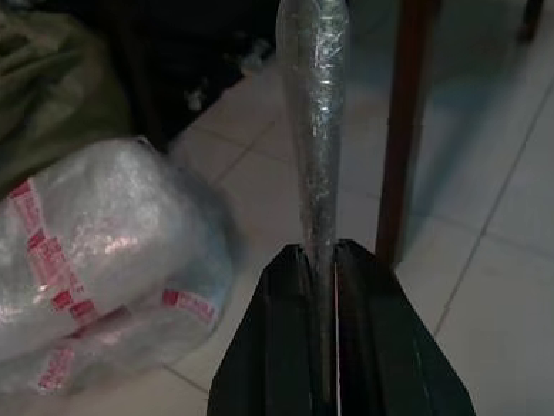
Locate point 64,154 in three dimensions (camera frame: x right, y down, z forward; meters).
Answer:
(-0.349, -0.088, 0.958)

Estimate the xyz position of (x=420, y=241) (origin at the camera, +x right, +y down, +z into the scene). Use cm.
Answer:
(26.2, 6.0, 108.2)

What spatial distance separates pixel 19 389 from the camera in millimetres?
887

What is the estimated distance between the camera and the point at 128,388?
96.4cm

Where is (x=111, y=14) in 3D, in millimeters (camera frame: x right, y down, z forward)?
(-301, -354, 1057)

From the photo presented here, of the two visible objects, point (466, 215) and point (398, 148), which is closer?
point (398, 148)

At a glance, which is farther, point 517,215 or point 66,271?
point 517,215

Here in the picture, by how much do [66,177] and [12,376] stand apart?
308 mm

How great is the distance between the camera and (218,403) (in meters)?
0.080

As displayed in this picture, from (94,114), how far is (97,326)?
0.352m

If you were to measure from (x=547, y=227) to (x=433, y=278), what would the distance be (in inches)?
9.37

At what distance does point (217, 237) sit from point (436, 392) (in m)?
0.968

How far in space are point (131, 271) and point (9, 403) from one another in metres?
0.352

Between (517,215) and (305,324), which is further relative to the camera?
(517,215)

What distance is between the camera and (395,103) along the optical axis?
0.811 m

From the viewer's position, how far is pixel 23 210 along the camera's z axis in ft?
2.895

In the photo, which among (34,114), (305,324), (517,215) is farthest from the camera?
(517,215)

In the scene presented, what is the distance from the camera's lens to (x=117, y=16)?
1056mm

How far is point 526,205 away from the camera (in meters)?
1.115

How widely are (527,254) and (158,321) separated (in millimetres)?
637

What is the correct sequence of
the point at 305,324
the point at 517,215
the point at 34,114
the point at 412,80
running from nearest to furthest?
the point at 305,324
the point at 412,80
the point at 34,114
the point at 517,215

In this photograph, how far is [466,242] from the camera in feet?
3.496

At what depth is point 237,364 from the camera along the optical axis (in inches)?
3.23
